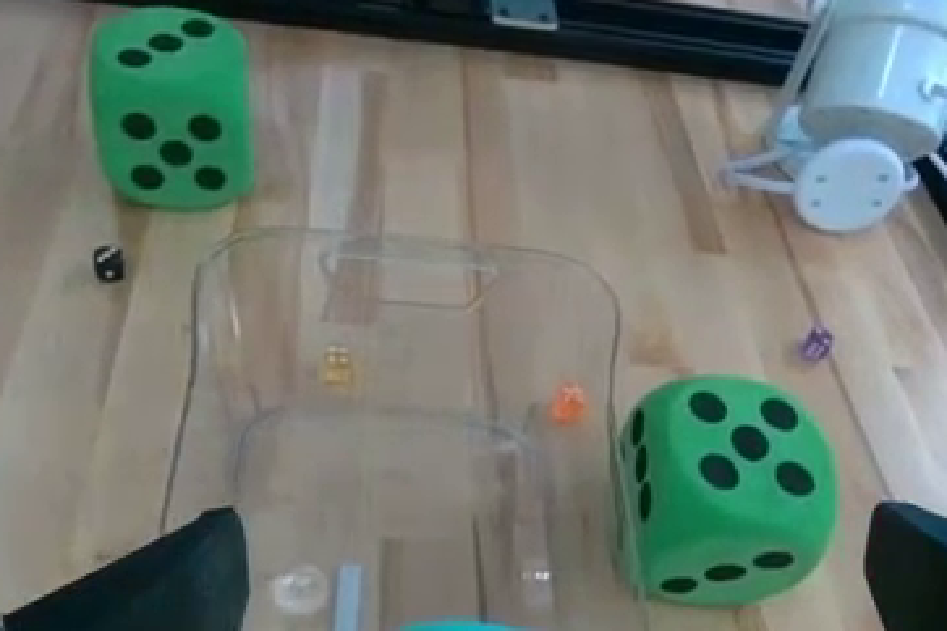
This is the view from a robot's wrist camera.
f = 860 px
(1) If the image were spun half a turn in its own plane, would the green die at pixel 171,58 lie to the left or right of the tiny purple die at pixel 814,346? Return JSON.
Solution: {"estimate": "right"}
(2) When handing tools across in bottom-to-top image order, which of the small black die at pixel 105,257 or the green die at pixel 171,58 passes over first? Return JSON.
Solution: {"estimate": "the small black die"}
(3) After a quarter turn clockwise of the image, which of the tiny purple die at pixel 814,346 or the green die at pixel 171,58 lies closer to the left edge? Return JSON.
Solution: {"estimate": "the tiny purple die"}
(4) A hand sweeping in sideways from the left side of the frame would come level with which one first, the tiny purple die at pixel 814,346 or the small black die at pixel 105,257? Return JSON.
Solution: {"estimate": "the small black die"}
(5) To grab the small black die at pixel 105,257, should the operator jog the gripper to the right or left, as seen in the camera image? Return JSON.
Solution: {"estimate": "left"}
